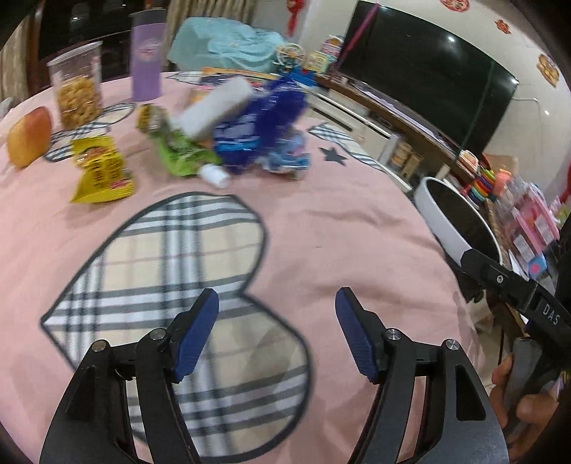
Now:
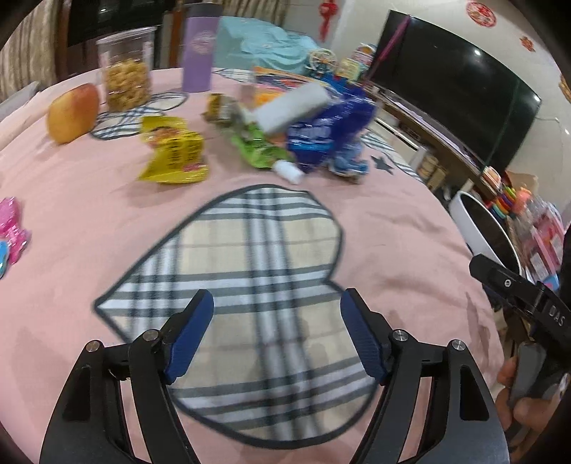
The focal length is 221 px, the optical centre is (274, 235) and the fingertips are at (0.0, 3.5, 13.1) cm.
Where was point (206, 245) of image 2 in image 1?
[126, 262]
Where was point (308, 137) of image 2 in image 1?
[232, 136]
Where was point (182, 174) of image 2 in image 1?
[109, 192]
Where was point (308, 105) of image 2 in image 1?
[231, 102]
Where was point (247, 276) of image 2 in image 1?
[159, 291]
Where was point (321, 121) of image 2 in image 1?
[245, 118]
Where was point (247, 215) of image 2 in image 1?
[166, 227]
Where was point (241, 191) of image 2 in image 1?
[163, 202]
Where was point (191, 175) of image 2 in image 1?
[119, 192]
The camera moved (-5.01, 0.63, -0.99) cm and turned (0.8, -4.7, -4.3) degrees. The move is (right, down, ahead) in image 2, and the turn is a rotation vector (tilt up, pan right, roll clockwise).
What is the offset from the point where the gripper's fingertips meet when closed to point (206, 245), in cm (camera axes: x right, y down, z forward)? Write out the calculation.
In image 1: (126, 262)
Lens distortion: too large to triangulate
Estimated depth ~ 15.1 cm
Right of the camera ~ -4.8 cm
Down from the camera ~ 0.7 cm
Offset = (right, down, depth) - fingertips = (-4.8, 0.7, 15.1) - (0.0, 3.5, 13.1) = (-4.8, -2.8, 2.0) cm
Between the fingers? no
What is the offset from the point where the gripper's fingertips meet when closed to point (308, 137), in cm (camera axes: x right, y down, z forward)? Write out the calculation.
In image 1: (232, 136)
Lens distortion: too large to triangulate
Estimated depth ~ 20.4 cm
Right of the camera ~ 3.4 cm
Down from the camera ~ -9.8 cm
Offset = (right, down, depth) - fingertips = (3.4, -9.8, 20.4) - (0.0, 3.5, 13.1) = (3.4, -13.3, 7.3) cm
Between the fingers? no
